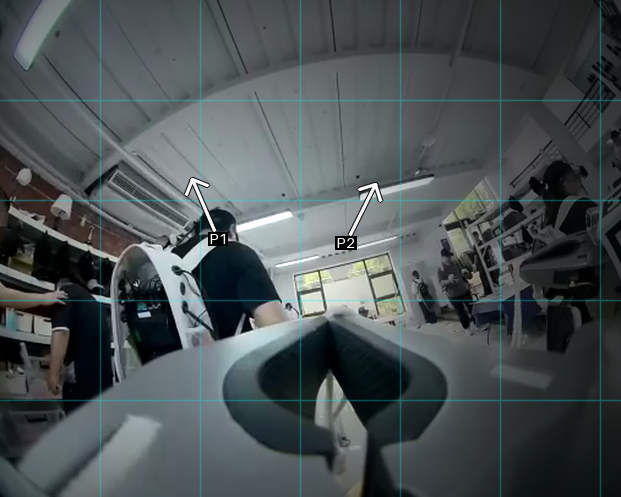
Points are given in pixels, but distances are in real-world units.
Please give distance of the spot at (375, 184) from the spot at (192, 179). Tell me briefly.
Roughly 8.9ft in a straight line.
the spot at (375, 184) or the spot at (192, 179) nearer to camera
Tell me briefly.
The spot at (192, 179), I think.
